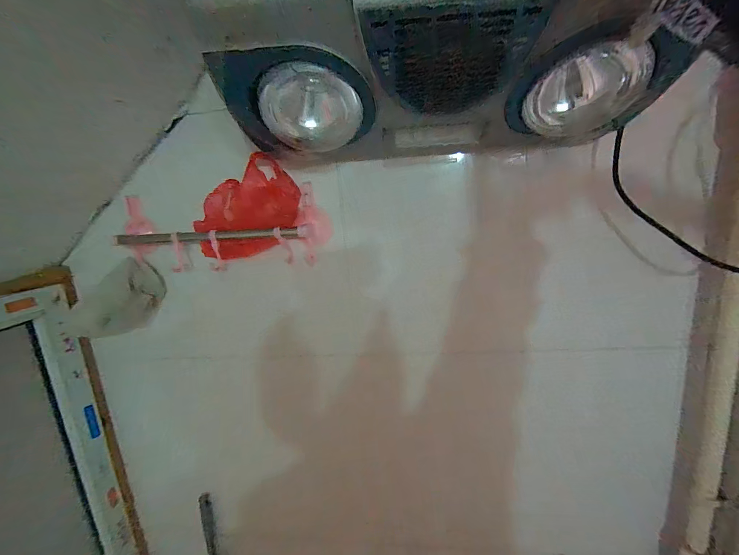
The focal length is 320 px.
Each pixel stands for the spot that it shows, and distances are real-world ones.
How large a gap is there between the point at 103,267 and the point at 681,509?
1.207m

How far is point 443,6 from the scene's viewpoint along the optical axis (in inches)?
10.87

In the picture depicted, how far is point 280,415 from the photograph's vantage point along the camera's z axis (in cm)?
73.9

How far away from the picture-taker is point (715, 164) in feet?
1.545

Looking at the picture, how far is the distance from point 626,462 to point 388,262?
1.988 feet

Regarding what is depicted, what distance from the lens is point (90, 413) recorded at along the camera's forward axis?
65.6 centimetres

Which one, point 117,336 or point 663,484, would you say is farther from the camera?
point 117,336

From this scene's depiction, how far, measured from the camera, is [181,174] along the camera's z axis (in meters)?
0.633

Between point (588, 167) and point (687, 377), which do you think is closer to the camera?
point (588, 167)

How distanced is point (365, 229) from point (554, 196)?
0.307m

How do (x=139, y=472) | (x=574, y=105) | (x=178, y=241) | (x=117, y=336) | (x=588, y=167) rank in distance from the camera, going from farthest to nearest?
(x=139, y=472)
(x=117, y=336)
(x=178, y=241)
(x=588, y=167)
(x=574, y=105)

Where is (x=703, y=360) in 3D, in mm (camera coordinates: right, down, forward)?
(543, 136, 522)

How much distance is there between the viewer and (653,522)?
1.985ft

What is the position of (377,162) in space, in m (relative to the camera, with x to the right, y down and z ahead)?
(0.014, -0.190, 0.529)

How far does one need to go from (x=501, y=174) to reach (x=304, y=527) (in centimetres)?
96.9

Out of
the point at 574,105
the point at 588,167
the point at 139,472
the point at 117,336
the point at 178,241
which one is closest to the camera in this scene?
the point at 574,105

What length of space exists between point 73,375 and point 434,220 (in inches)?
29.81

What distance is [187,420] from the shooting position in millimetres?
862

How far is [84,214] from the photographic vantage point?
2.117 feet

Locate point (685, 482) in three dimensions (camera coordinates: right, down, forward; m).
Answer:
(0.552, 0.358, 0.561)

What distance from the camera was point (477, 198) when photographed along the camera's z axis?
0.543 m

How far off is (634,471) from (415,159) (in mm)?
720

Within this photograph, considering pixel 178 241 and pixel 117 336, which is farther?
pixel 117 336
